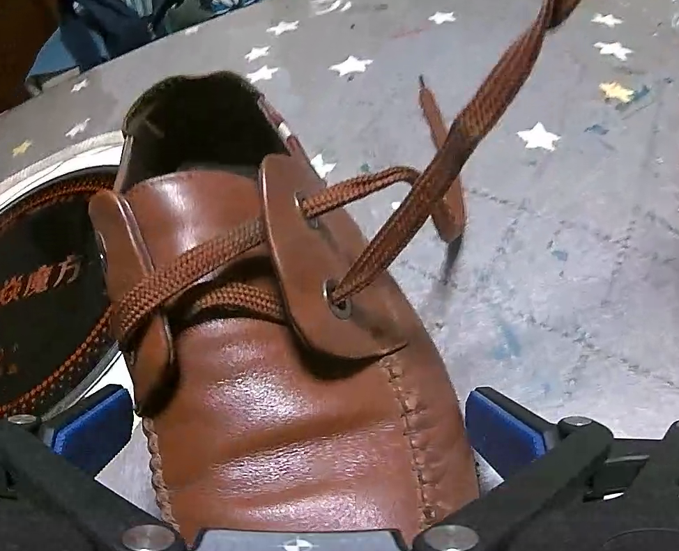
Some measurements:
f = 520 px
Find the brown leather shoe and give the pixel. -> <297, 400>
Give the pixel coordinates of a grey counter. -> <645, 262>
